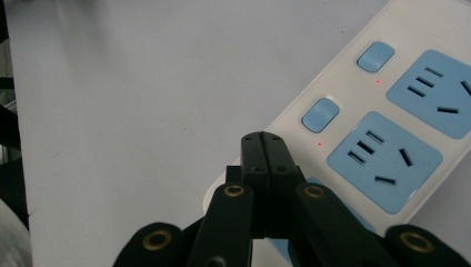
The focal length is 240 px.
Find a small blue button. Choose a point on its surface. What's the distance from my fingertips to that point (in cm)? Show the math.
Where the fingertips would meet: at (254, 147), depth ≈ 11.2 cm
Small blue button: at (378, 52), depth ≈ 12.1 cm
Forward = object depth − fingertip depth = 12.1 − 11.2 = 0.9 cm
Right of the fingertips ≈ 6.3 cm
Down from the fingertips ≈ -4.7 cm
Total distance = √(forward² + right² + down²) = √(0.9² + 6.3² + (-4.7)²) = 7.9 cm
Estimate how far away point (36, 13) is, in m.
0.27
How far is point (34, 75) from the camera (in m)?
0.23
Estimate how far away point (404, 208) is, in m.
0.10
